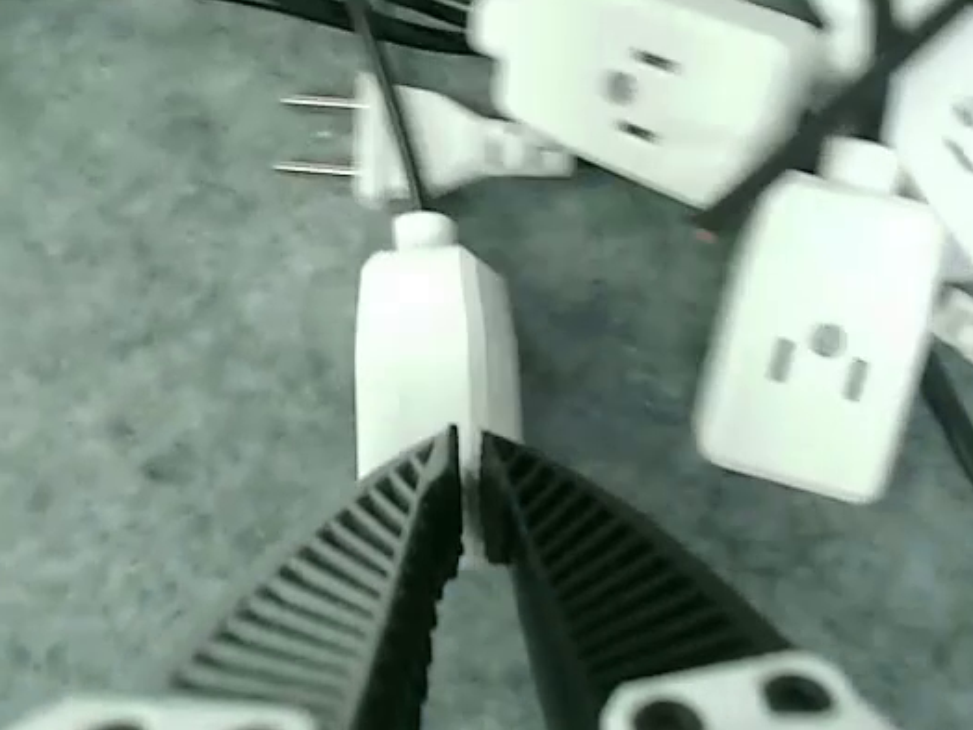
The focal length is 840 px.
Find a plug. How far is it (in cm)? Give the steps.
Pixel: (669, 84)
Edges: (476, 1), (788, 131)
Size in the image = √((788 - 476)² + (131 - 1)²) = 338 px
True size ≈ 5.9 cm
Distance from the camera = focal length · true size / size in the image = 840 · 5.9 / 338 = 14.7 cm
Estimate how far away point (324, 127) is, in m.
0.164
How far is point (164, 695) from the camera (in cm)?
7.5
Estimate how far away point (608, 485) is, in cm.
15.6
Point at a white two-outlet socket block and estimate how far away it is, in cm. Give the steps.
Pixel: (814, 368)
Edges: (783, 484), (872, 145)
Size in the image = √((872 - 783)² + (484 - 145)²) = 350 px
True size ≈ 5.7 cm
Distance from the camera = focal length · true size / size in the image = 840 · 5.7 / 350 = 13.7 cm
